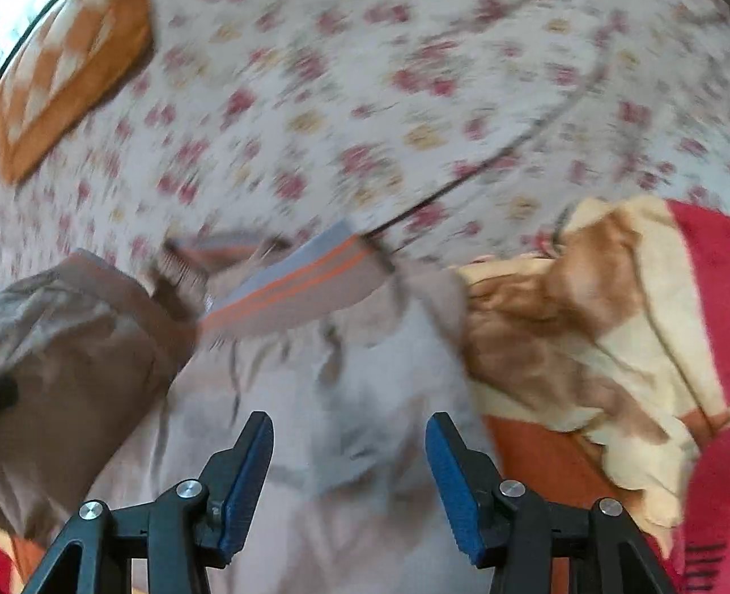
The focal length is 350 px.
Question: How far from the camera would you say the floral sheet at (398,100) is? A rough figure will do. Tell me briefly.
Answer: Looks like 0.26m.

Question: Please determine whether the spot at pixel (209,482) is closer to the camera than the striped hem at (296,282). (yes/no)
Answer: yes

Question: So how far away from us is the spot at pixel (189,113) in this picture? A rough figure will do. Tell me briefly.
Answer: About 0.29m.

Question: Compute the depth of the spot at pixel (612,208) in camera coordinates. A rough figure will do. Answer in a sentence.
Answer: Its depth is about 0.23m.

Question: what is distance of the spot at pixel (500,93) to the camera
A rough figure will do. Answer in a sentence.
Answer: The camera is 0.24m from the spot at pixel (500,93).

